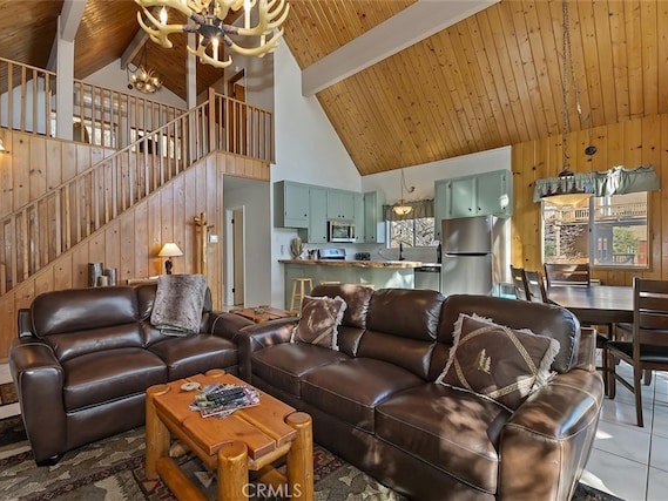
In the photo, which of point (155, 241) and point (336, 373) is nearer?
point (336, 373)

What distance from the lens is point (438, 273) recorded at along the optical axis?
616 cm

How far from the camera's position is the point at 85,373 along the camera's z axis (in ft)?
6.91

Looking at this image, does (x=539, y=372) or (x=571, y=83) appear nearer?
(x=539, y=372)

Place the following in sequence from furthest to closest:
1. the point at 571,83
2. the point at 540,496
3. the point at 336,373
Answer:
1. the point at 571,83
2. the point at 336,373
3. the point at 540,496

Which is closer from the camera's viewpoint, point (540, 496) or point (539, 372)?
point (540, 496)

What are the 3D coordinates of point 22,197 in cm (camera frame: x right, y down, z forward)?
(-417, -71, 447)

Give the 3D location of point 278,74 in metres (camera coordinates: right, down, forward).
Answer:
(-1.05, -3.32, 6.53)

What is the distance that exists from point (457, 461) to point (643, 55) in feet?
17.5

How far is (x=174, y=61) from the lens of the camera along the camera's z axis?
7872mm

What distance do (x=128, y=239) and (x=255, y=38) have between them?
4.62m

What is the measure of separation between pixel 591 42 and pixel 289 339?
16.6 ft

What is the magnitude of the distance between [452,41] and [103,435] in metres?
6.00

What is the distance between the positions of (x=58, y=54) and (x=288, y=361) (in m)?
5.57

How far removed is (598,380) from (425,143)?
18.6 feet

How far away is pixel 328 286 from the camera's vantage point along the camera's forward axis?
10.1 ft

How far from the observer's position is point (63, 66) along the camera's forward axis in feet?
15.8

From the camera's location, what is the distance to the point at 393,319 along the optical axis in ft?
8.29

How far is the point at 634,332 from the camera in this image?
99.1 inches

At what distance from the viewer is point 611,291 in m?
3.60

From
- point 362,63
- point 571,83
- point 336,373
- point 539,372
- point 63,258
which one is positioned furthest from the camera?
point 362,63

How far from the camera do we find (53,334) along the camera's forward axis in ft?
8.21

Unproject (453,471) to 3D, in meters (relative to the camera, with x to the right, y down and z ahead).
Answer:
(0.50, 0.93, 1.50)
